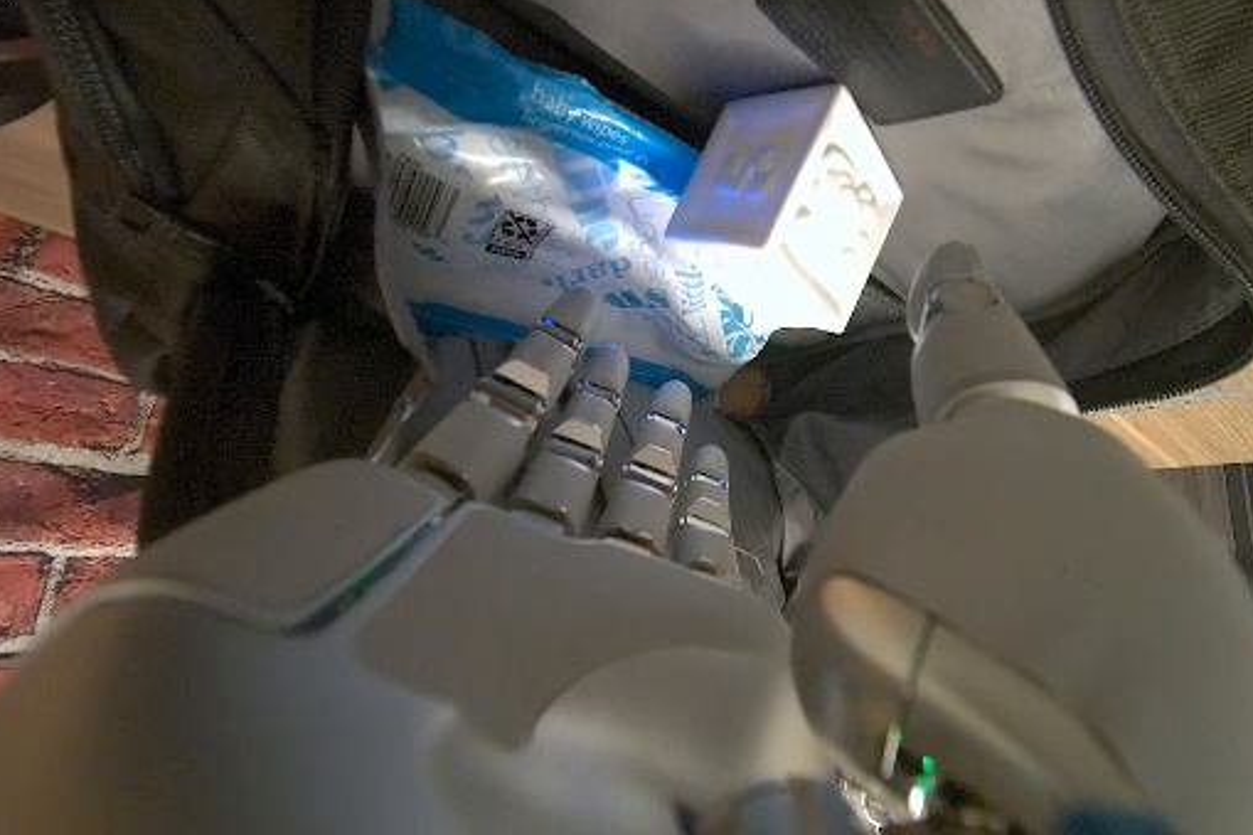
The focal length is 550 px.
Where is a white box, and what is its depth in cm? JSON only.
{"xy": [791, 203], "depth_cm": 16.2}
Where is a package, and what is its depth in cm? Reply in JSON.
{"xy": [532, 181], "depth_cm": 19.6}
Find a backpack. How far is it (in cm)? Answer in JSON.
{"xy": [1123, 99], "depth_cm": 11.6}
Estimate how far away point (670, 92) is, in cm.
19.1
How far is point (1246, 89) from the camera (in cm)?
11.8
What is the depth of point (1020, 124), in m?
0.147
